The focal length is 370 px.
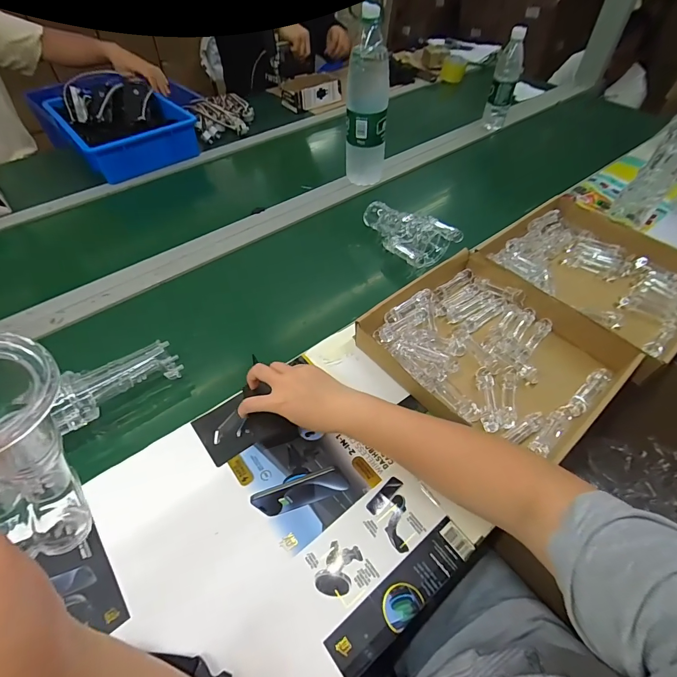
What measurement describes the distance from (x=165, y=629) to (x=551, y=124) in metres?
1.713

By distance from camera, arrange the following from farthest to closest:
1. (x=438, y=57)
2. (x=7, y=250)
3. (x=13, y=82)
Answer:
1. (x=438, y=57)
2. (x=13, y=82)
3. (x=7, y=250)

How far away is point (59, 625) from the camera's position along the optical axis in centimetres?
17.0

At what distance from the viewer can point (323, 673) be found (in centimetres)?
34.3

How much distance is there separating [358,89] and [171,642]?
0.911m

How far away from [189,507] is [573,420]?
49.7 cm

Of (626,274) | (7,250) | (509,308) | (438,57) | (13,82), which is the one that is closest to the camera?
(509,308)

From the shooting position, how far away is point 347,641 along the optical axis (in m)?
0.358

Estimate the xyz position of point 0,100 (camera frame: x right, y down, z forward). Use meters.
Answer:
(-0.992, -0.699, 1.084)

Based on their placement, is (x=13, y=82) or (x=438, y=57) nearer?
(x=13, y=82)

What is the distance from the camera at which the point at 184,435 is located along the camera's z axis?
0.486m

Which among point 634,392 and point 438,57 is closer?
point 634,392

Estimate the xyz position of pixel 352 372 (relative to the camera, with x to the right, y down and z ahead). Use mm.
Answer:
(21, 51, 555)

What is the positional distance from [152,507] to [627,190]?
97.3cm

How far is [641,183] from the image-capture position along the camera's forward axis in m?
0.692

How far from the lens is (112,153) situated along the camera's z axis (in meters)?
0.868

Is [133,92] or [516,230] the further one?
[133,92]

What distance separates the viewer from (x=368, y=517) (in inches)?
16.80

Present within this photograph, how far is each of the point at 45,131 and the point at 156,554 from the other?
1.640 meters

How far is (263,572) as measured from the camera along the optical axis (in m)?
0.394

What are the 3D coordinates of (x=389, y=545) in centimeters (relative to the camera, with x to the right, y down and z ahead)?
(5.7, 23.0, 41.0)

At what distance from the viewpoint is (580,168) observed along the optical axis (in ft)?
4.429

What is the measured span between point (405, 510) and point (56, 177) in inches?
51.98
